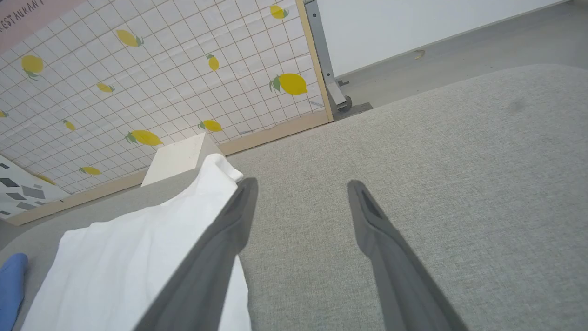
Estimate depth: the white hem at 150,257. 22.3 centimeters
camera distance: the lemon-patterned screen at 158,81 less than the point at 168,157? Yes
Which object, the point at 156,12 or the white box at 180,158, has more distance to the camera? The white box at 180,158
I'd like to know which is nearer the camera: the point at 271,239 or the point at 110,42. The point at 271,239
Find the depth of the point at 44,204. 110.4 centimeters
